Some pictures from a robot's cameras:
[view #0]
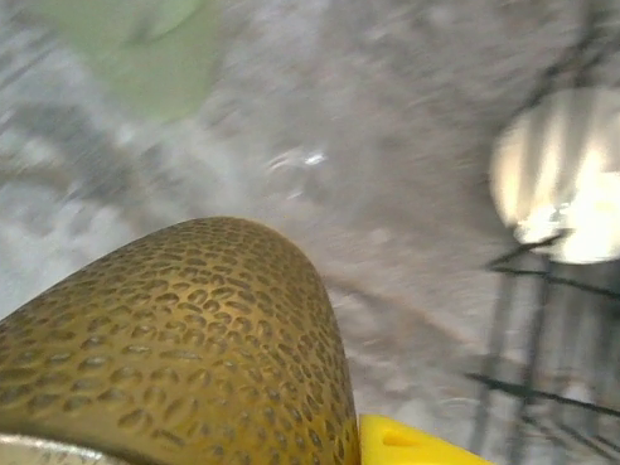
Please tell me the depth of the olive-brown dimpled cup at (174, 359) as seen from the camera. 6.0 cm.
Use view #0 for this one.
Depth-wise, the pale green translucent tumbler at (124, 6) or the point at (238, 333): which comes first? The point at (238, 333).
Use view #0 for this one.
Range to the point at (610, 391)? 33.4 cm.
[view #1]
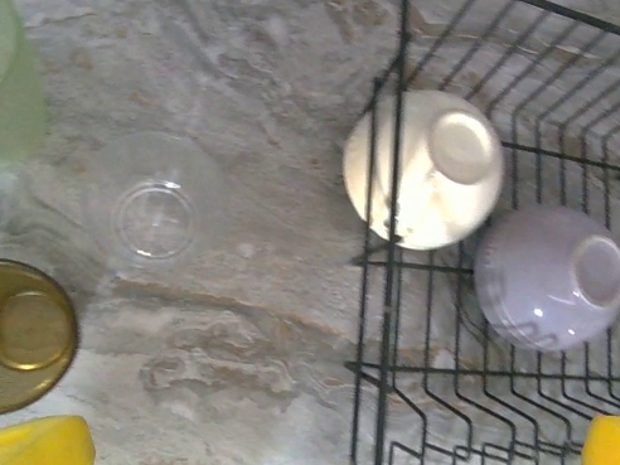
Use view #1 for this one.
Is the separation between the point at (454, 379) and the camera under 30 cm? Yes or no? No.
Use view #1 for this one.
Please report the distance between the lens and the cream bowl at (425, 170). 30.7 cm.
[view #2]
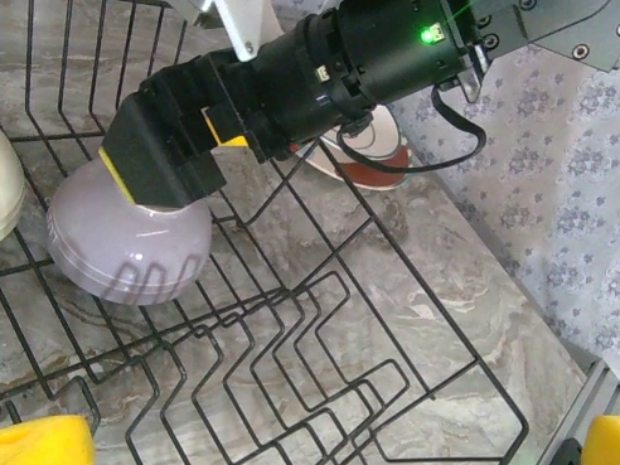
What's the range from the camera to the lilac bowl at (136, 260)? 32.1 cm.
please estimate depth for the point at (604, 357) 72.0 cm.
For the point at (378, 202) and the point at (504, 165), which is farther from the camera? The point at (504, 165).
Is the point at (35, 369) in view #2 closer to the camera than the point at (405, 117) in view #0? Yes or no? Yes.
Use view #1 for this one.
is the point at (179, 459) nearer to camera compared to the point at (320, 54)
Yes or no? Yes.
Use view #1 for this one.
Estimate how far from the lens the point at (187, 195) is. 34.6 cm.
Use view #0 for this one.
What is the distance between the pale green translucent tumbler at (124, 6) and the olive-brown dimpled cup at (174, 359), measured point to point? 34.2 cm.
